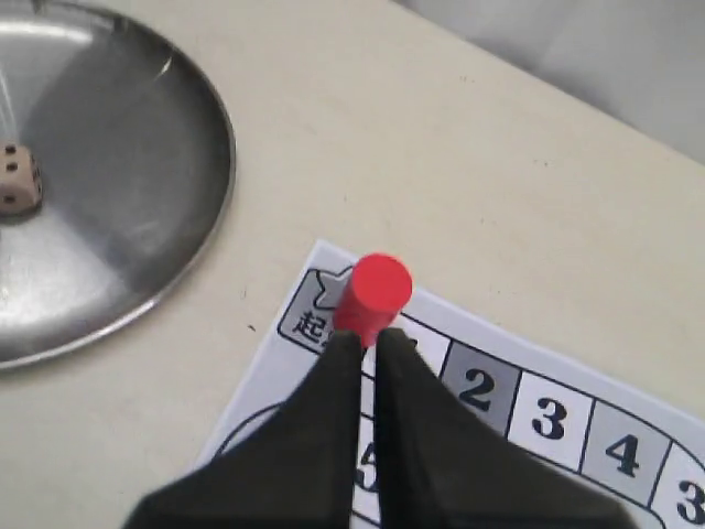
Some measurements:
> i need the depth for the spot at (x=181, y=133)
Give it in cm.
37.0 cm
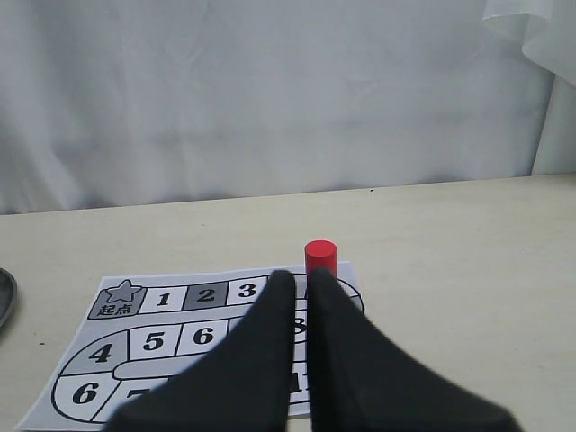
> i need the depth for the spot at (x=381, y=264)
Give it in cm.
53.6 cm
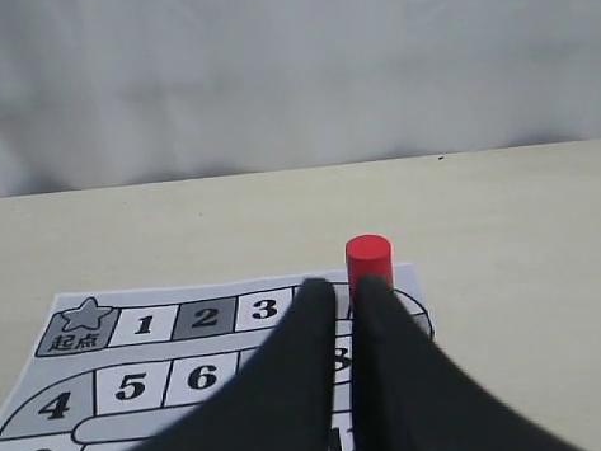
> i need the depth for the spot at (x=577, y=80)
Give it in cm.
67.5 cm
